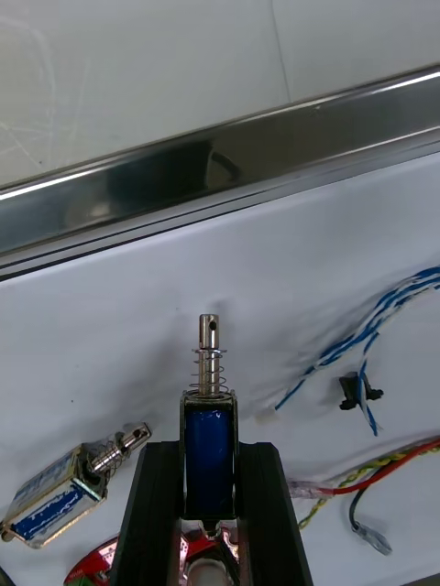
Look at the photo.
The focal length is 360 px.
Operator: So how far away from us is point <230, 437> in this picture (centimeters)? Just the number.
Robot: 9.5
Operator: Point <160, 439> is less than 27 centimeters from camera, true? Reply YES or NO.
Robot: YES.
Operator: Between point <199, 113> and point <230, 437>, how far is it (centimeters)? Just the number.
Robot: 8.5
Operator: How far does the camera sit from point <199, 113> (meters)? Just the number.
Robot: 0.093
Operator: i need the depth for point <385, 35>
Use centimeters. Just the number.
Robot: 9.3
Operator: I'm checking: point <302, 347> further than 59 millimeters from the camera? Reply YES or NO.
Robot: YES.
